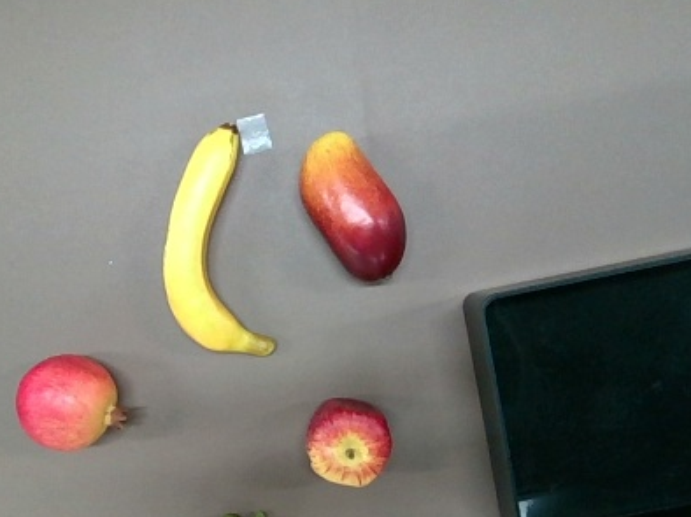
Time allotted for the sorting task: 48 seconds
(1) how wide the larger red-orange round fruit at pixel <67, 402> is?
Solution: I'd estimate 3.1 inches.
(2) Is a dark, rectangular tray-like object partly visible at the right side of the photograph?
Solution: Yes, a dark, rectangular tray-like object is partly visible at the right side.
(3) How wide is the small red apple at pixel <348, 440>, for grasping purposes?
Solution: About 2.6 inches, judging by the image.
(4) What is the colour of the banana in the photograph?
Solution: The banana is yellow.
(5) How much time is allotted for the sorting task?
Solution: The time allotted for the sorting task is 48 seconds.
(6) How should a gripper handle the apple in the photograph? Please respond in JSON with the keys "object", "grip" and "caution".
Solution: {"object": "apple", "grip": "Close gently around opposite sides of the fruit.", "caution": "Avoid excessive force, which could bruise or mark the surface."}
